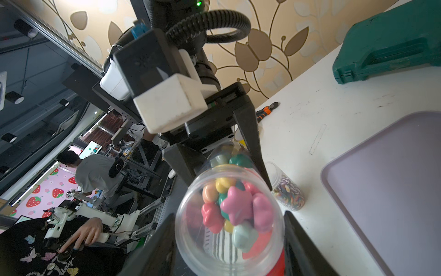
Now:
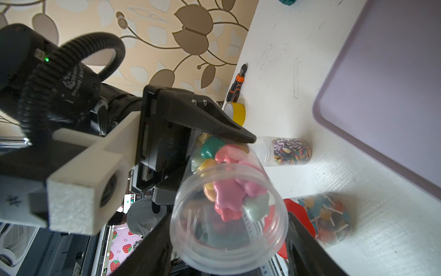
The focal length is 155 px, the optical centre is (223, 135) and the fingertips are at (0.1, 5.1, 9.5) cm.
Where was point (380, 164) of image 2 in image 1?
[363, 244]
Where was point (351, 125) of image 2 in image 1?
[350, 200]
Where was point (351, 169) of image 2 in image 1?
[332, 235]
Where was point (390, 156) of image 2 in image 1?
[373, 244]
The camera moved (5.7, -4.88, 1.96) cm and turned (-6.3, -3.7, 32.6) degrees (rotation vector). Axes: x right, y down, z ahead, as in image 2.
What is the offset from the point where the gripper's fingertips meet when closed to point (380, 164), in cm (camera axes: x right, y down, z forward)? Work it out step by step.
Match in image 1: (363, 244)
Lens distortion: small, but non-square pixels can throw off triangulation
Depth: about 21.2 cm
Right of the camera: about 21.5 cm
Down from the camera: about 3.7 cm
From the fingertips = (right, down, depth) - fingertips = (21.5, 3.7, 21.2) - (0.1, 5.1, 9.5) = (21.4, -1.4, 11.7) cm
Between the fingers? no
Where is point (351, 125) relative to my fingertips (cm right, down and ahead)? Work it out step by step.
Match in image 1: (350, 200)
Lens distortion: small, but non-square pixels can throw off triangulation
Depth: about 25.0 cm
Right of the camera = (x - centre x) * depth / focal length = (351 - 223) * 25.0 / 155 = 20.6 cm
Down from the camera = (y - centre y) * depth / focal length = (125 - 135) * 25.0 / 155 = -1.6 cm
From the fingertips = (right, down, depth) - fingertips = (20.6, -1.6, 25.0) - (0.1, 5.1, 9.5) = (20.5, -6.7, 15.5) cm
Between the fingers? no
